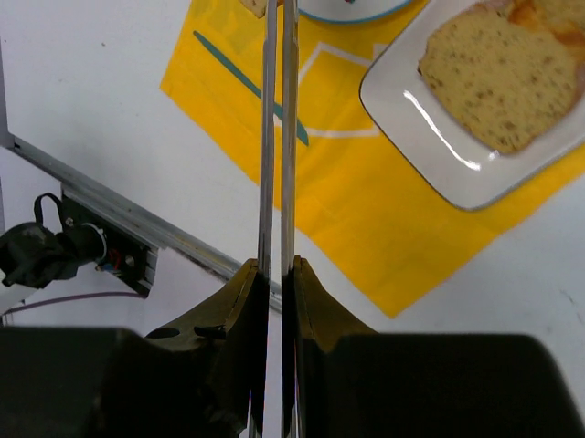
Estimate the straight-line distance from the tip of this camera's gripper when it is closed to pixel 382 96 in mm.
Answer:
227

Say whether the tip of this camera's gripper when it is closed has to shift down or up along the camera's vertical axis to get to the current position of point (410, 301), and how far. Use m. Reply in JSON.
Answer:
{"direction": "down", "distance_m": 0.067}

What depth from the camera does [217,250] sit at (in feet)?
1.628

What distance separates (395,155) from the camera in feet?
1.135

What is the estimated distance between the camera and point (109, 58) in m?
0.489

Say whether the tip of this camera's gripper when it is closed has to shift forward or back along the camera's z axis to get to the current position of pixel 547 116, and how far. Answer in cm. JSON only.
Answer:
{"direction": "forward", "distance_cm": 10.1}

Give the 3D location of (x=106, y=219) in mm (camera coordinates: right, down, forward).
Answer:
(-308, -8, 588)

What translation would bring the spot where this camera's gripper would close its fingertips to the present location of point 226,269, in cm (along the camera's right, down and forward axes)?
(-8.6, 4.6, 34.7)

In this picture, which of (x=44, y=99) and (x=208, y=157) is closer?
(x=208, y=157)

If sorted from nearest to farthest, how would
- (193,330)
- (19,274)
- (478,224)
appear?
1. (193,330)
2. (478,224)
3. (19,274)

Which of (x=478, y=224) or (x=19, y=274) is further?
(x=19, y=274)

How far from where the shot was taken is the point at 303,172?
398mm

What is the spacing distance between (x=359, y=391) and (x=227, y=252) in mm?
468

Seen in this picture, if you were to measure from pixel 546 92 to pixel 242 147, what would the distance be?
29.6 cm

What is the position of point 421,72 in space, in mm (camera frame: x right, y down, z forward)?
(105, -124, 290)

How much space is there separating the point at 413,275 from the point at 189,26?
14.88 inches

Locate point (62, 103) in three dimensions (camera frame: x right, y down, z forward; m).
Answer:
(-0.367, -0.193, 0.564)

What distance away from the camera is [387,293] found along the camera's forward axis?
0.395 metres

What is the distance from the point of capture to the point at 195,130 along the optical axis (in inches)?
17.83

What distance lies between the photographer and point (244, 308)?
9.1 cm

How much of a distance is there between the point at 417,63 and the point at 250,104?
18.6 cm

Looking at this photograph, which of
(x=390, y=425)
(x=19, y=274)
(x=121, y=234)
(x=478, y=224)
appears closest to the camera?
(x=390, y=425)

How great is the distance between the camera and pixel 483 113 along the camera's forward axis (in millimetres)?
275

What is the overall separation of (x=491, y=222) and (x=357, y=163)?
0.136 metres

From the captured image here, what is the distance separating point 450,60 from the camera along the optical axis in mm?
273

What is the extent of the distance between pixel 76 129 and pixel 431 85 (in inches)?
21.07

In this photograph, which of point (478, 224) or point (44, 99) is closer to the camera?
point (478, 224)
